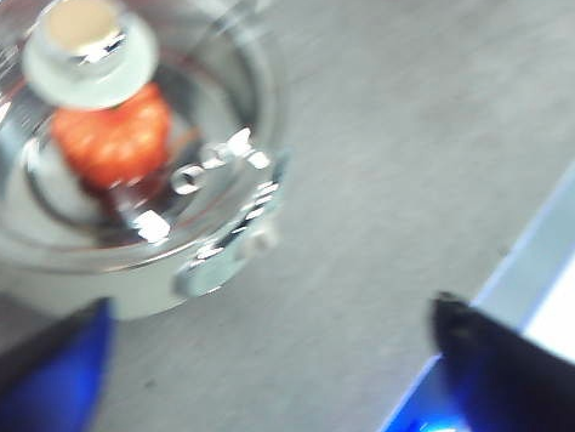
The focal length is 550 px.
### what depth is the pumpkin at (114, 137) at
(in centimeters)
The camera depth at the pumpkin at (114, 137) is 38.1 cm.

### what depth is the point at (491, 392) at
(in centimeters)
The camera depth at the point at (491, 392) is 9.7 cm.

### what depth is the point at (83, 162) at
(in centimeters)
The camera depth at the point at (83, 162) is 38.9 cm.

